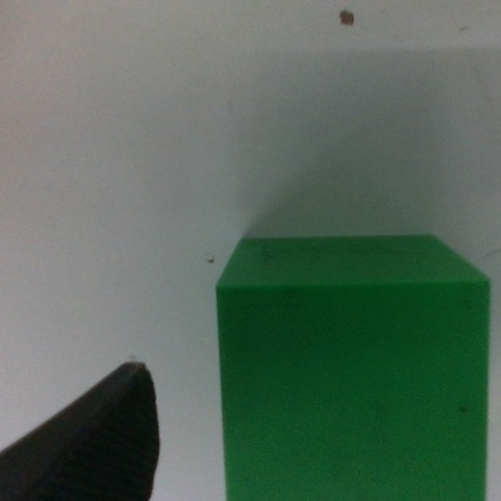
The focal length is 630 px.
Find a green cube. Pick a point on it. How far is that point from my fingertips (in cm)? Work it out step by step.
Where the fingertips would meet: at (348, 417), depth ≈ 11.9 cm
Green cube: at (355, 312), depth ≈ 11.7 cm
Ahead = object depth - fingertip depth = 11.7 - 11.9 = -0.2 cm
Right of the fingertips ≈ 0.1 cm
Down from the fingertips ≈ -2.0 cm
Distance = √(ahead² + right² + down²) = √((-0.2)² + 0.1² + (-2.0)²) = 2.0 cm
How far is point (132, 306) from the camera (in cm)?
16.3
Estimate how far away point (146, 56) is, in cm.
15.1
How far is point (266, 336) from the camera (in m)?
0.117
